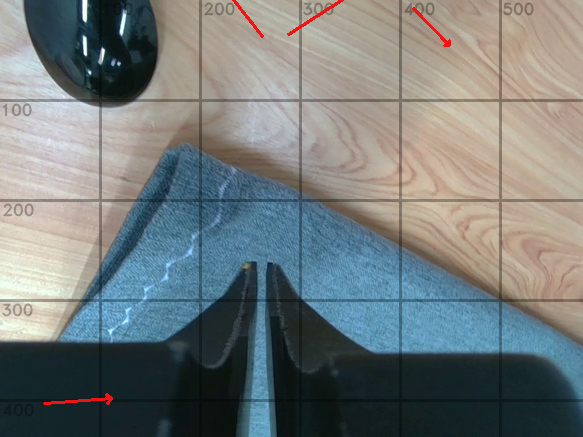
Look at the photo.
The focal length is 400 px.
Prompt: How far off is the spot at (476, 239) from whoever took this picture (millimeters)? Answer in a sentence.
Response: Looking through the camera, the spot at (476, 239) is about 239 millimetres away.

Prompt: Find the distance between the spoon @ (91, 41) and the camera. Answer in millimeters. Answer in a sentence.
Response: The camera's distance to the spoon @ (91, 41) comes out to 120 millimetres.

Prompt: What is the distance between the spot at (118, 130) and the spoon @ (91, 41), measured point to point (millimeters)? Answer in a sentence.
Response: The estimated distance from the spoon @ (91, 41) to the spot at (118, 130) is 35 millimetres.

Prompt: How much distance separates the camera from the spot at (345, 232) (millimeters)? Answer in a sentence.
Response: Along the camera's viewing axis, the spot at (345, 232) is 191 millimetres out.

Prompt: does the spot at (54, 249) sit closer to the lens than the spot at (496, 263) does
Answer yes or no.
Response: Yes.

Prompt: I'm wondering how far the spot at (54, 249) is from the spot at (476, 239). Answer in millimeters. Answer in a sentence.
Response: The distance of the spot at (476, 239) from the spot at (54, 249) is about 225 millimetres.

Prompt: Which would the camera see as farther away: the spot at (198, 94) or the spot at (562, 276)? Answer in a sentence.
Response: Given the spot at (198, 94) and the spot at (562, 276), the farther one from the lens is the spot at (562, 276).

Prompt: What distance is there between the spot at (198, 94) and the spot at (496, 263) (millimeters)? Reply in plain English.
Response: Straight-line distance, the spot at (198, 94) to the spot at (496, 263): 211 millimetres.

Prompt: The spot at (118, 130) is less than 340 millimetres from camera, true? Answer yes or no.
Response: Yes.

